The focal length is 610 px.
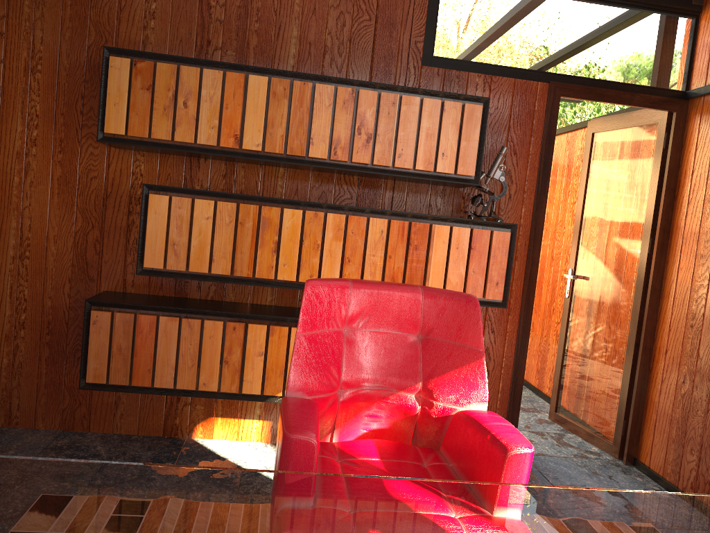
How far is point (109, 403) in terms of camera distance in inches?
116

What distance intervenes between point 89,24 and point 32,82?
14.4 inches

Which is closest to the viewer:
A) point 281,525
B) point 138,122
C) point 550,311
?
point 281,525

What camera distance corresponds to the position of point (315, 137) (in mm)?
2635

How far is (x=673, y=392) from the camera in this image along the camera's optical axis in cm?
304

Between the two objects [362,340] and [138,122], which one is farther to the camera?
[138,122]

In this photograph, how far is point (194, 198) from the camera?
8.62 feet

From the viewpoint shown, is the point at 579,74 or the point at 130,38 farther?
the point at 579,74

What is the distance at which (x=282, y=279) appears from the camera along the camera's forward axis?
105 inches

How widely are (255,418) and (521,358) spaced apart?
138cm

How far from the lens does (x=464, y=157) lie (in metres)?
2.72

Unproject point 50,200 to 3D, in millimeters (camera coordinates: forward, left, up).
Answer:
(2838, 1406, 306)

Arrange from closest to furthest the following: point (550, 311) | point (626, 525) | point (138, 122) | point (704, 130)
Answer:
point (626, 525) < point (138, 122) < point (704, 130) < point (550, 311)

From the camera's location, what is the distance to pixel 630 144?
346 centimetres

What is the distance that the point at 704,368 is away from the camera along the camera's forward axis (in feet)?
9.33

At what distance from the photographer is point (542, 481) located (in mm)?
2935

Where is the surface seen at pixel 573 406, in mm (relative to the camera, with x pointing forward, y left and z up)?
(3758, -1333, -854)

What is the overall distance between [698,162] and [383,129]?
160 centimetres

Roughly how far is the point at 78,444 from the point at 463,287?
6.20ft

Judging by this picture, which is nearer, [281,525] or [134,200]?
[281,525]

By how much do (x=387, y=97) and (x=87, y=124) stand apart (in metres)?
1.39

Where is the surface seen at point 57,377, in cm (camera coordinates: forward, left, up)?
(291, 141, -53)

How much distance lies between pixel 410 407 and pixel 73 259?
1821mm
